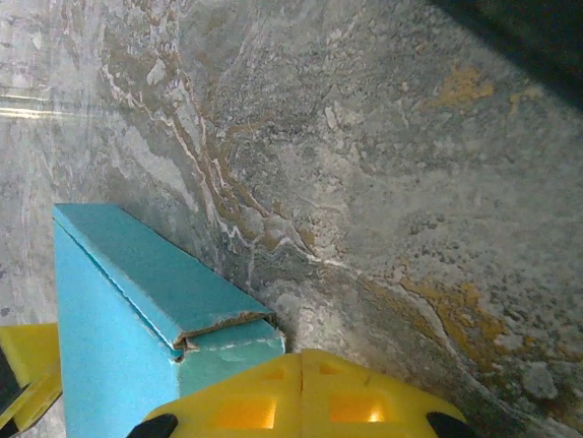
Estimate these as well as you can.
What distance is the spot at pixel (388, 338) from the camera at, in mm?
around 83 millimetres
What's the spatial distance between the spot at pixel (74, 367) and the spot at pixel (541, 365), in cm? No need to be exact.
around 19 centimetres
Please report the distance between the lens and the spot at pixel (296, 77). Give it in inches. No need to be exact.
around 4 inches
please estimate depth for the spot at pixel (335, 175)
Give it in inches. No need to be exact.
around 4 inches
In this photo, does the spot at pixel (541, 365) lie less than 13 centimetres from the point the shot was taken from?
yes
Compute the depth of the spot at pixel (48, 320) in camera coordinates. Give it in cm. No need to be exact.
around 37 centimetres
